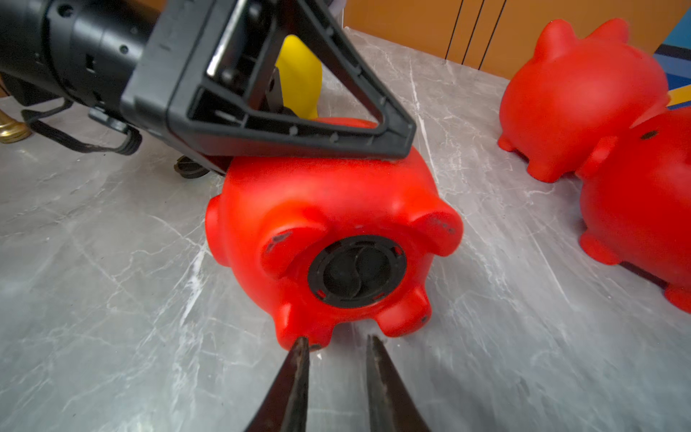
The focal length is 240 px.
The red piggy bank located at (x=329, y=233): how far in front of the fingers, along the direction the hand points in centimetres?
1.2 cm
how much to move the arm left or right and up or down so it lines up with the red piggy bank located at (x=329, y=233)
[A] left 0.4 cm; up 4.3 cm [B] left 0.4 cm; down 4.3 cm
[A]
